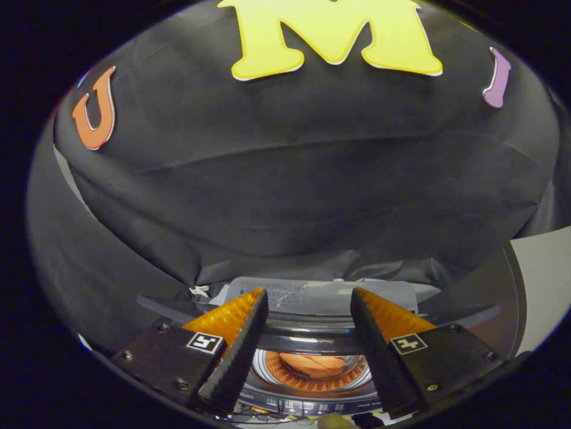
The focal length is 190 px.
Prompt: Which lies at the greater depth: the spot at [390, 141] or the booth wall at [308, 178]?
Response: the booth wall at [308, 178]

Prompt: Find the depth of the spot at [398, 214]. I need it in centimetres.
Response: 55 centimetres

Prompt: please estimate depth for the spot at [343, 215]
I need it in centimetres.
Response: 57 centimetres

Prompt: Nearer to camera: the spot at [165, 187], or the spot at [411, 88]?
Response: the spot at [411, 88]

